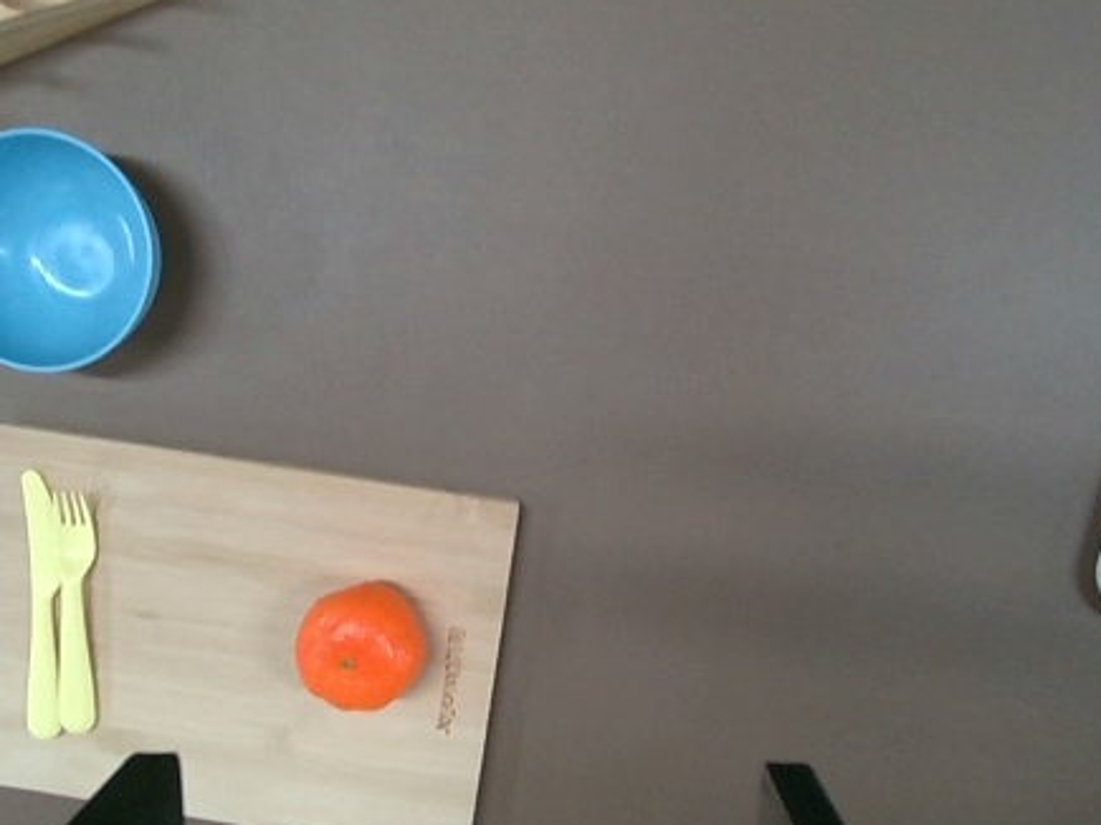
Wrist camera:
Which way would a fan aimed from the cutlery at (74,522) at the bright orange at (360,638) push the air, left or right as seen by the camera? right
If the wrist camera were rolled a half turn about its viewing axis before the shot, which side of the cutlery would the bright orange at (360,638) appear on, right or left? left
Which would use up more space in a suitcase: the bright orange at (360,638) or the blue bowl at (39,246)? the blue bowl
